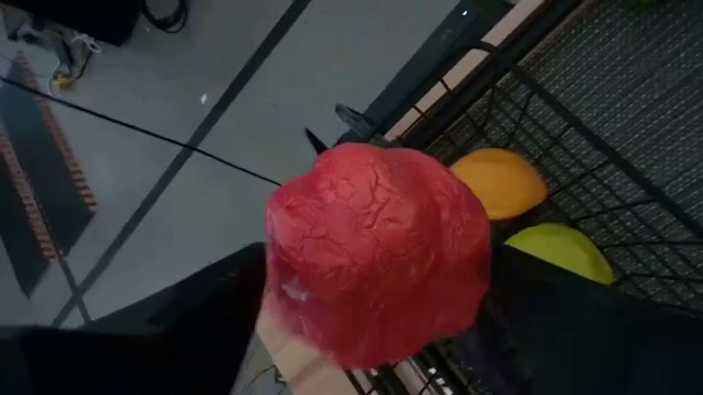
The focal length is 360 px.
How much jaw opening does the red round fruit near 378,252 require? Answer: 6.8 centimeters
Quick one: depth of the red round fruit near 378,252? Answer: 9.5 centimeters
